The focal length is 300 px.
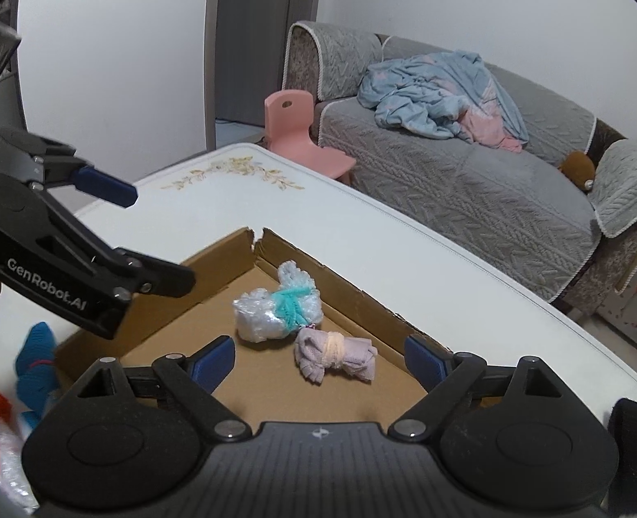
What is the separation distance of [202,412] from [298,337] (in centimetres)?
17.3

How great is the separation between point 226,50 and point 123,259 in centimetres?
226.2

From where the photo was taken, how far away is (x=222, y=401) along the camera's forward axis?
0.209 m

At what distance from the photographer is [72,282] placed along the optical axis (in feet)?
0.276

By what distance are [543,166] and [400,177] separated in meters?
0.673

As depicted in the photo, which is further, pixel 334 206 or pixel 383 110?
pixel 383 110

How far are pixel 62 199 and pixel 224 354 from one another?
130.4cm

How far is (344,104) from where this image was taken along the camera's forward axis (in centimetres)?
115.6

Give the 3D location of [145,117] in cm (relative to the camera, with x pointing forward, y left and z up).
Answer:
(105.2, 73.7, 61.5)

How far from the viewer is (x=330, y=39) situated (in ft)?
3.365

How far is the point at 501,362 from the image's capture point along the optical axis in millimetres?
261

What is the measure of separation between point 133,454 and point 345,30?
1530 mm

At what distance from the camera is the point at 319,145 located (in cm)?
121.2

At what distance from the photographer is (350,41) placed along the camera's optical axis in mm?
1105

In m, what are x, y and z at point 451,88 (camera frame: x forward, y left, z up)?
(1.032, -0.549, 0.709)

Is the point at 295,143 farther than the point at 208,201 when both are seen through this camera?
Yes

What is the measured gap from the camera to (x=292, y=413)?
21.0 centimetres

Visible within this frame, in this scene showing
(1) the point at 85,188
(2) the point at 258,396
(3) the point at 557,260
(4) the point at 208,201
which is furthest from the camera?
(3) the point at 557,260

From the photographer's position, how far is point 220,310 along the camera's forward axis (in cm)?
27.5

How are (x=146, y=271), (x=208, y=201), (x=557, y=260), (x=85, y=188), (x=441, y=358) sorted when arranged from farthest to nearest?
(x=557, y=260)
(x=208, y=201)
(x=85, y=188)
(x=146, y=271)
(x=441, y=358)

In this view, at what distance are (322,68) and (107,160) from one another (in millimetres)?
961

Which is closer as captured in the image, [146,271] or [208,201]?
[146,271]

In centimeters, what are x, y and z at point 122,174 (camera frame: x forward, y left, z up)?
(110.0, 85.7, 37.6)
